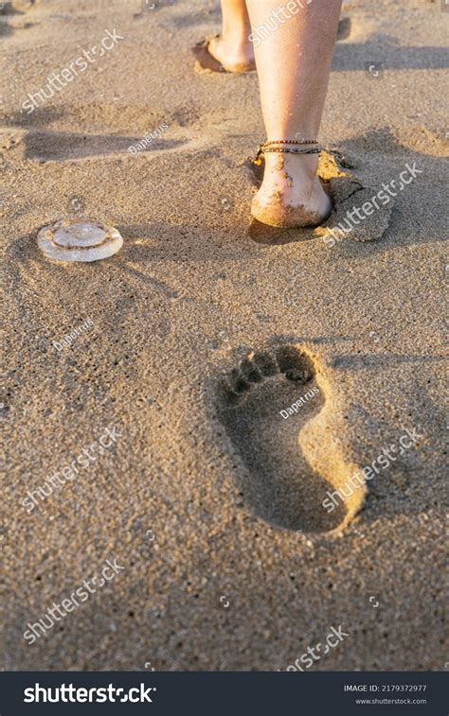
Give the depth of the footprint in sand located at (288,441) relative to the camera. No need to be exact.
Approximately 1.03 metres.

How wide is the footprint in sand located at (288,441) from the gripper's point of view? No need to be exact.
Best guess: 0.09 metres.

